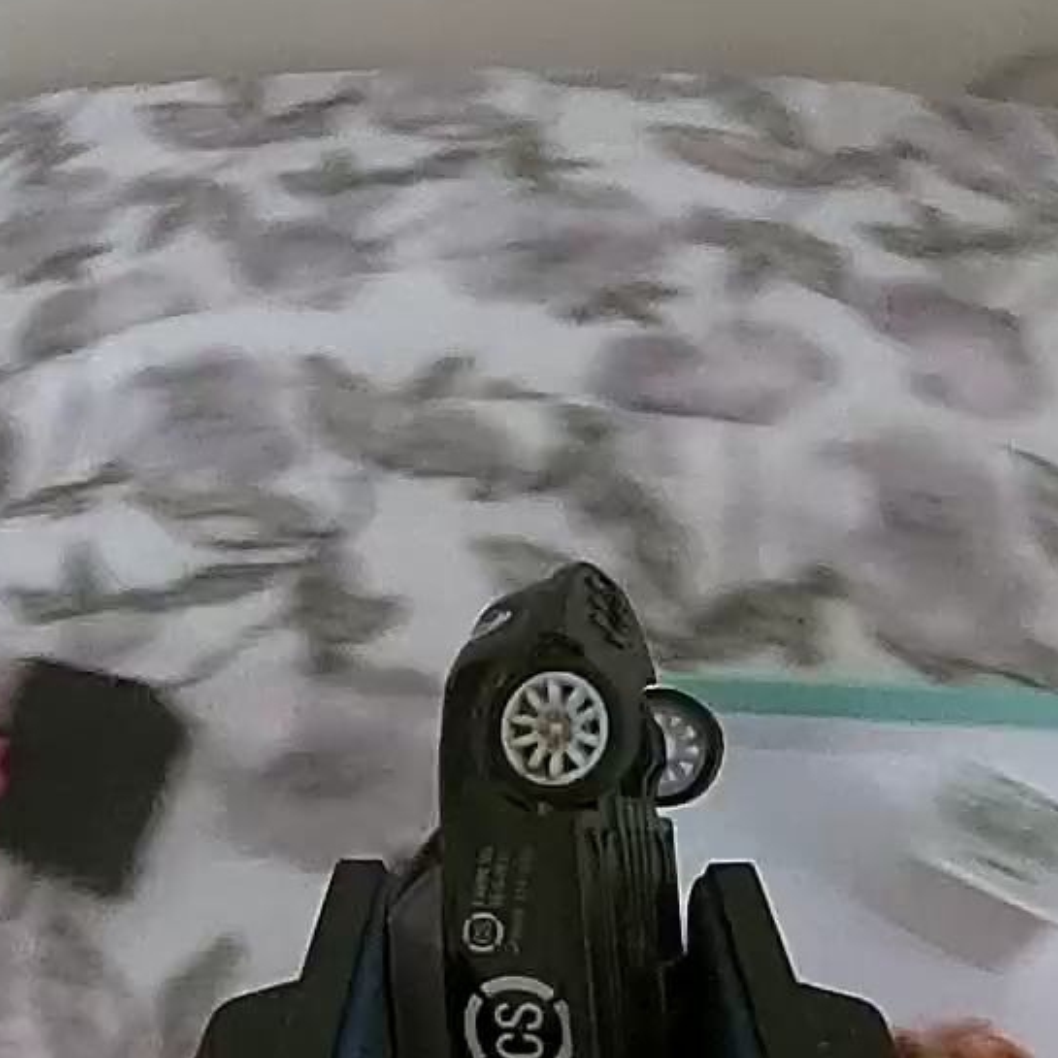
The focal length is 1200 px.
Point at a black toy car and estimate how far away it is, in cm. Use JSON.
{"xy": [532, 936], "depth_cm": 9.7}
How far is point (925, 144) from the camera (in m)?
0.400
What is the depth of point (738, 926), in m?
0.098
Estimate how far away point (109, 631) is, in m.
0.323
